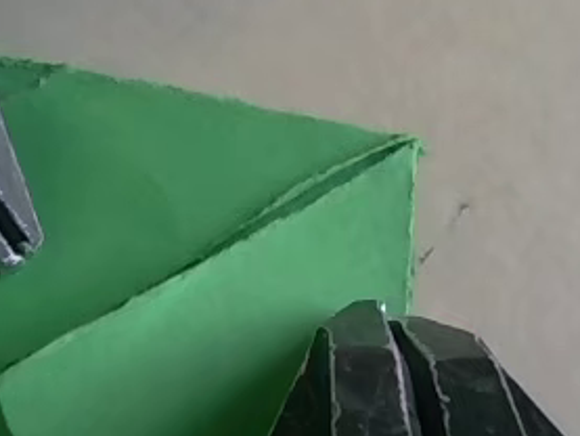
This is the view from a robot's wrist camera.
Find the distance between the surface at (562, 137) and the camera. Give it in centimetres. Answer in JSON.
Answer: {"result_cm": 12.9}
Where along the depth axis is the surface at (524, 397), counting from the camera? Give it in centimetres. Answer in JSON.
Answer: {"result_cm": 7.4}
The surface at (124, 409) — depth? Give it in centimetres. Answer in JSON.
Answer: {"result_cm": 9.2}
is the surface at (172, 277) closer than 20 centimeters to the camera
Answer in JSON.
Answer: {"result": true}
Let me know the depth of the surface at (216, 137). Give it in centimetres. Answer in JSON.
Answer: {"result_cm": 11.5}
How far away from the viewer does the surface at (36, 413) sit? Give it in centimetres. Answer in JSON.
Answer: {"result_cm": 9.1}
